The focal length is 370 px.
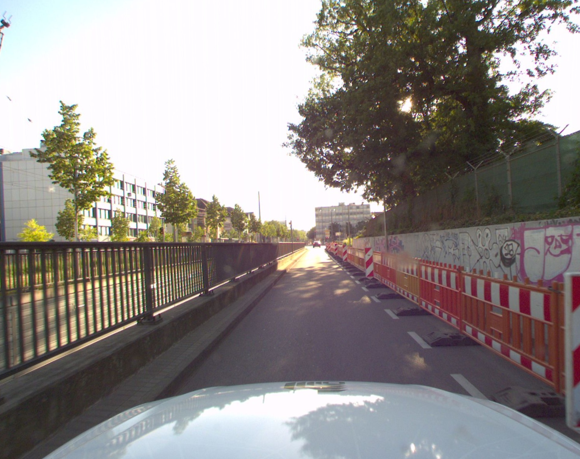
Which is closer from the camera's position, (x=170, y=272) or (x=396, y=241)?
(x=170, y=272)

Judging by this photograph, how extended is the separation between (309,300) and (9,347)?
7358mm

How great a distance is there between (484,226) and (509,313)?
22.6ft

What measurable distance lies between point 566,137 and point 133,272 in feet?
33.5

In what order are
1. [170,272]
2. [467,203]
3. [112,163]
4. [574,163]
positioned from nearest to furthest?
[170,272], [574,163], [112,163], [467,203]

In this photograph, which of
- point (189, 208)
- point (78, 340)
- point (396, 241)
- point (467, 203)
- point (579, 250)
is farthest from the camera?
point (189, 208)

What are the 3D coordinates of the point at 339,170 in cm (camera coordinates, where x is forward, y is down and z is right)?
(3148, -489, 418)

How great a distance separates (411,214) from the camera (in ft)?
80.0

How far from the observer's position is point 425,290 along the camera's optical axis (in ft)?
23.3

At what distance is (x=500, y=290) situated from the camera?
419 centimetres

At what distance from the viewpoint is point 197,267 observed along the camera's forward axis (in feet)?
22.3

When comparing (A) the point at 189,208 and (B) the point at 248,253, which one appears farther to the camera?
(A) the point at 189,208

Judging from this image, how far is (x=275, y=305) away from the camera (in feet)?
29.4

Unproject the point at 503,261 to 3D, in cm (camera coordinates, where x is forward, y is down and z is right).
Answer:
(915, 80, 542)

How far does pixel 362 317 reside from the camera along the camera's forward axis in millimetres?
7257

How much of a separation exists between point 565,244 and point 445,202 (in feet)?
37.3

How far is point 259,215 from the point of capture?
60.4m

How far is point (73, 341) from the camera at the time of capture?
10.8 ft

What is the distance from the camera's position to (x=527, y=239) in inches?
316

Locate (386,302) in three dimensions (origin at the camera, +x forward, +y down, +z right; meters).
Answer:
(8.88, 1.74, 2.35)

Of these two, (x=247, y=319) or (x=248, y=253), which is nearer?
(x=247, y=319)

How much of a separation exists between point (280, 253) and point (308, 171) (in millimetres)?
13877

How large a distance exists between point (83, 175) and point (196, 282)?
31.0ft
